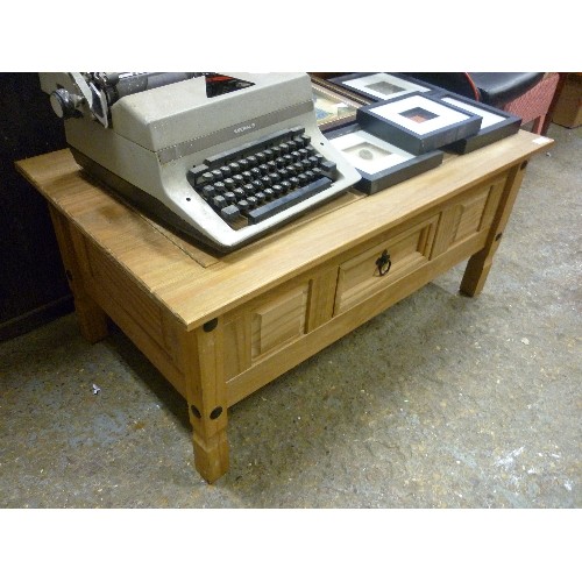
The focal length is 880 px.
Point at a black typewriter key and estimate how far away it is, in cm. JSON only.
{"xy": [286, 200], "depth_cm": 135.3}
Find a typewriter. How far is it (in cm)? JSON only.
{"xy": [203, 147], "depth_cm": 131.2}
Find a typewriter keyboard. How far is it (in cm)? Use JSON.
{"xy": [262, 177], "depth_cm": 135.9}
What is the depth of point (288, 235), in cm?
135.9
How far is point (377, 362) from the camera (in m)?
1.775
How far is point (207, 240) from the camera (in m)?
1.287
